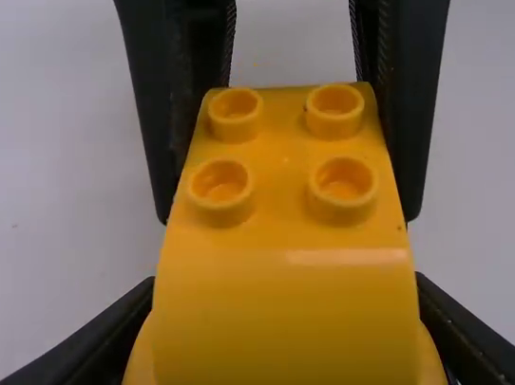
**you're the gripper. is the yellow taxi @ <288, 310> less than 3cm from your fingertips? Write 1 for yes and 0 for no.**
0

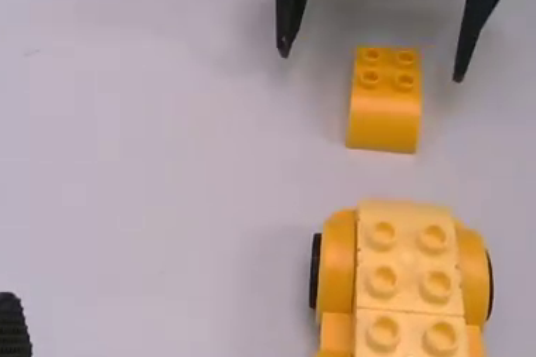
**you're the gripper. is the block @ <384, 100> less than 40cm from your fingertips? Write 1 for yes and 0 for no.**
1

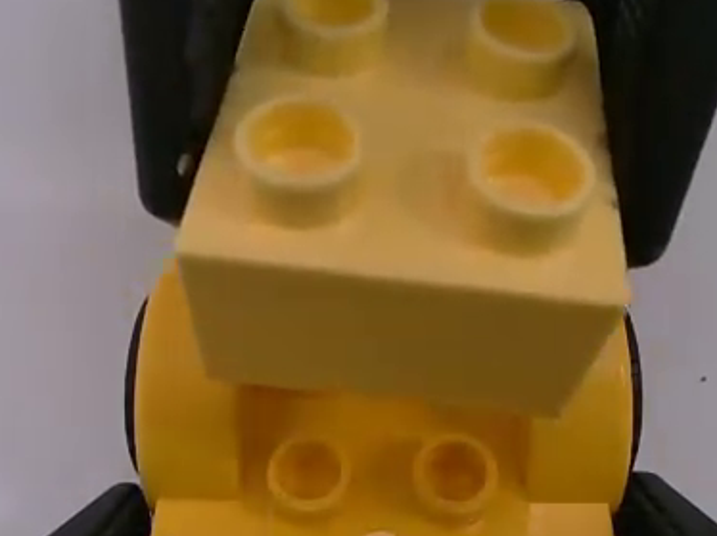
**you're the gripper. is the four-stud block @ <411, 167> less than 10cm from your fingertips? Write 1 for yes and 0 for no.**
1

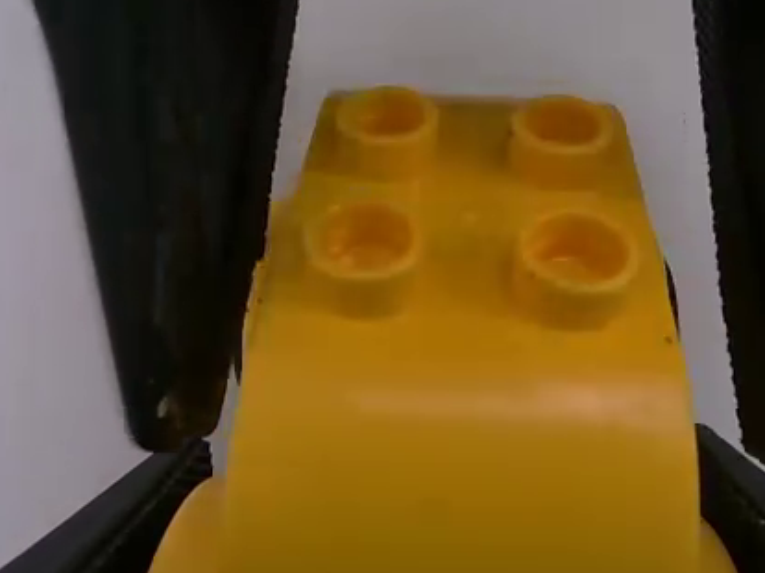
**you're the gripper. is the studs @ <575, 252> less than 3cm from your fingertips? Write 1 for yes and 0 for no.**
0

